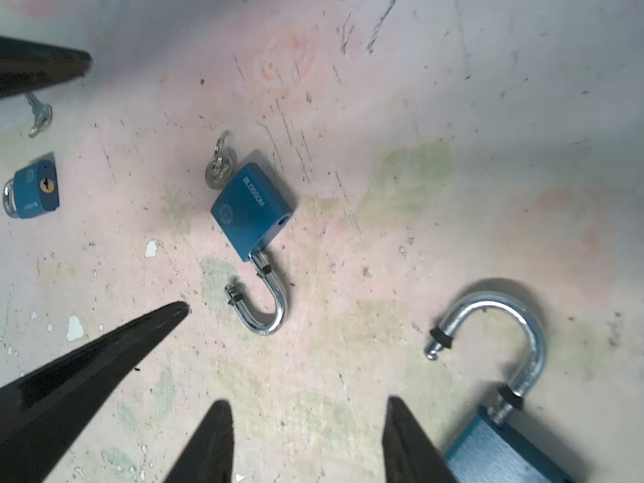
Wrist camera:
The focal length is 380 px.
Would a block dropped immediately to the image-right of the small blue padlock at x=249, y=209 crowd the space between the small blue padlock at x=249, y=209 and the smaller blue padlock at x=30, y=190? No.
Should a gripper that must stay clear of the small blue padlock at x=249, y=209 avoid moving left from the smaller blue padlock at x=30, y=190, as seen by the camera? No.
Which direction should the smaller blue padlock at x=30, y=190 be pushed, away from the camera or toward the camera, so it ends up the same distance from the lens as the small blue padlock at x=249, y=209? Toward the camera.
